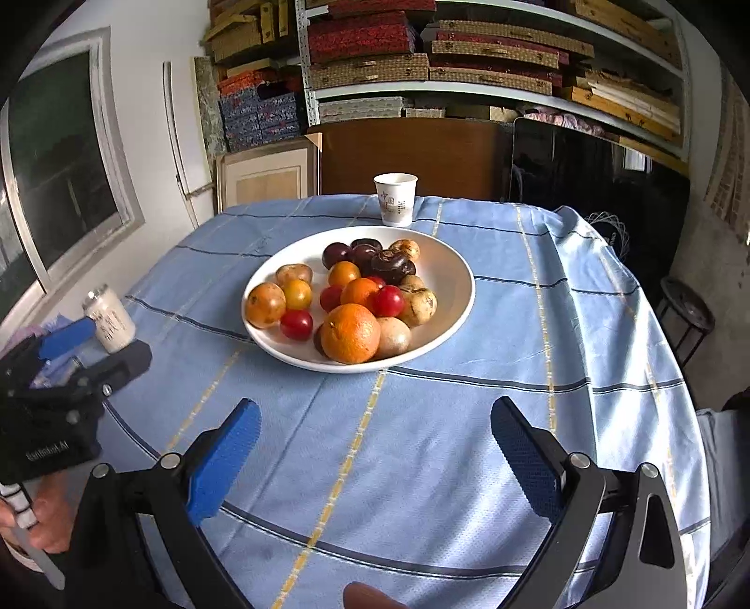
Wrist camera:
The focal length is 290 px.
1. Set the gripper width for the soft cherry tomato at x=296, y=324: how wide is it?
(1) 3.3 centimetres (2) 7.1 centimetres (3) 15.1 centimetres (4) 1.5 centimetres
1
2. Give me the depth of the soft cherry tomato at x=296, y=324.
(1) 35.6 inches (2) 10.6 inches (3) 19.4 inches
2
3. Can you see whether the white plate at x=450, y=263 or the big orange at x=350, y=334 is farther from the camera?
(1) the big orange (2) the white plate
2
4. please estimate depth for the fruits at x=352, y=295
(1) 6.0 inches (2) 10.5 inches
2
